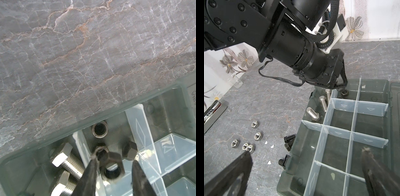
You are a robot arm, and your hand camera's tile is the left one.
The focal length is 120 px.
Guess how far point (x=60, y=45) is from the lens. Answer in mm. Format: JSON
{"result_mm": 149}
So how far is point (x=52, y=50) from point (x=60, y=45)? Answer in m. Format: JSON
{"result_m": 0.011}
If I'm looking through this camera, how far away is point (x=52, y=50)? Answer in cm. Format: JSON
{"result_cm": 14.8}
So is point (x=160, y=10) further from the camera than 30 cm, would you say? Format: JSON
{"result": false}
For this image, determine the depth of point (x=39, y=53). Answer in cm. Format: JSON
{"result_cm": 14.7}
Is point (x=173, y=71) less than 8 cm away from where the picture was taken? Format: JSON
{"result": false}
